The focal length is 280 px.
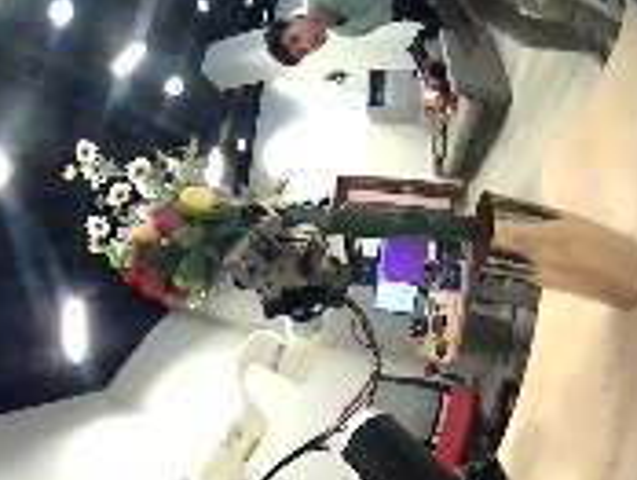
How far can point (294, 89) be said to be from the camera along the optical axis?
4.775 meters

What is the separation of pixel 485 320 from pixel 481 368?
1.291 feet

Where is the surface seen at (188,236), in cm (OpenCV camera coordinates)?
(-16.5, -1.0, 33.5)

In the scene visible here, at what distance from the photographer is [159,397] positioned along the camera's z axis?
197.5 centimetres

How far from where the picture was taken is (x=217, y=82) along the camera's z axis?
4.457m

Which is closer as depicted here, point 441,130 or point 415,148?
point 441,130

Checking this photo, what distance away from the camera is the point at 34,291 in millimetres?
1617

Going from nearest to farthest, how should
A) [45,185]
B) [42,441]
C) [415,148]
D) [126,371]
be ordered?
[42,441] < [45,185] < [126,371] < [415,148]

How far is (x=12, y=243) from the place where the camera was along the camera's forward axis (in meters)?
1.459

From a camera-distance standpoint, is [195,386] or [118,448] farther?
[195,386]

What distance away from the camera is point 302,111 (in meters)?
4.632

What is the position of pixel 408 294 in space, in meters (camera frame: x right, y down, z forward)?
(0.678, 0.381, 2.068)

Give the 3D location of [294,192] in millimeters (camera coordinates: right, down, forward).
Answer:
(-343, -732, 4327)

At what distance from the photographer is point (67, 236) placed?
201.2 cm

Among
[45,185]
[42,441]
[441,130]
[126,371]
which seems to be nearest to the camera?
[42,441]

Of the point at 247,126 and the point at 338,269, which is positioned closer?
the point at 338,269

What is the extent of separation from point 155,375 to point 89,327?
0.915 m

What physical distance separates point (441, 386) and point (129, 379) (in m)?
2.842

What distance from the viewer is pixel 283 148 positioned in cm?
455.0

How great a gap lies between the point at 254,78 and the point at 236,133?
994 millimetres

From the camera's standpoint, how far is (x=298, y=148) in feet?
14.729

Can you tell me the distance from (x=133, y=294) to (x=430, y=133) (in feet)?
15.008

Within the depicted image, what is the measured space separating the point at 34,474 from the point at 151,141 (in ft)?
12.202
